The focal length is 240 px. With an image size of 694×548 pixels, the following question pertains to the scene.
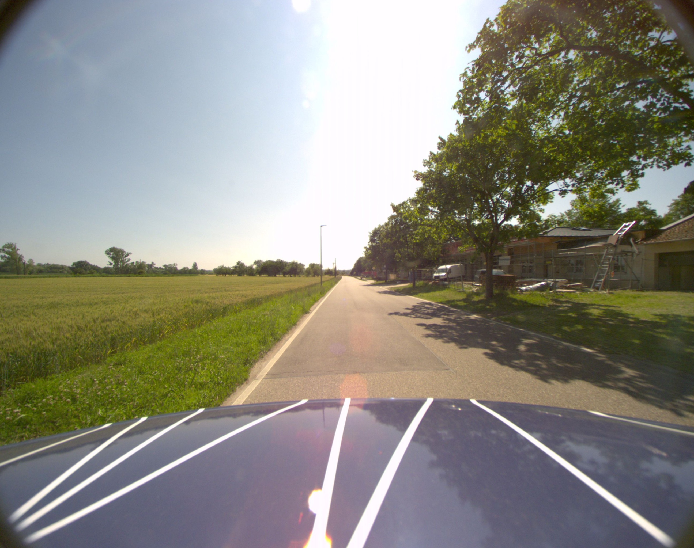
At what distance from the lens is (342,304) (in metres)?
13.6

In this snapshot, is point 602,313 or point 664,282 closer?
point 602,313

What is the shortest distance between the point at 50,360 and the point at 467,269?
4389 centimetres

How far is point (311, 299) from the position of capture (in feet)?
49.0

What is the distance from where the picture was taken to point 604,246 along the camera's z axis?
19801 millimetres

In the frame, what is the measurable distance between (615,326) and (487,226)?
7.46 meters

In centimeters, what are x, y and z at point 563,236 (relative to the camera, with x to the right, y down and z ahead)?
(2104, -397, 2385)

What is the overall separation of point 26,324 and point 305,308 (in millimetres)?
7820

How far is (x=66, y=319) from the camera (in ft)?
23.2

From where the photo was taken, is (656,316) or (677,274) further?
(677,274)

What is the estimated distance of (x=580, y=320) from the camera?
7.92 meters

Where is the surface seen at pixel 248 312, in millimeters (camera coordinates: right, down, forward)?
(-4351, 1570, 10667)

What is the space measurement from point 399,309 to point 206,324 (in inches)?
297

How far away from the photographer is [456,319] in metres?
8.73

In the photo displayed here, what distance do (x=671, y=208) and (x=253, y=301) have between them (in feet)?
213

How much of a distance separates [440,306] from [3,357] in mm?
12961

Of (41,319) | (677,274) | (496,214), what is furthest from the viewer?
(677,274)

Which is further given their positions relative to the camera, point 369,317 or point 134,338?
point 369,317

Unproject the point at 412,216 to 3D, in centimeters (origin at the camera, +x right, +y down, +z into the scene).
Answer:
(361, -341, 1376)

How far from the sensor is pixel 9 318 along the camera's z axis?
284 inches

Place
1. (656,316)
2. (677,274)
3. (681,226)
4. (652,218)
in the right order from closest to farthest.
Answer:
(656,316) < (681,226) < (677,274) < (652,218)

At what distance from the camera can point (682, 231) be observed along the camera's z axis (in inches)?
606

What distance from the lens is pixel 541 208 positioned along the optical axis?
13.4 metres
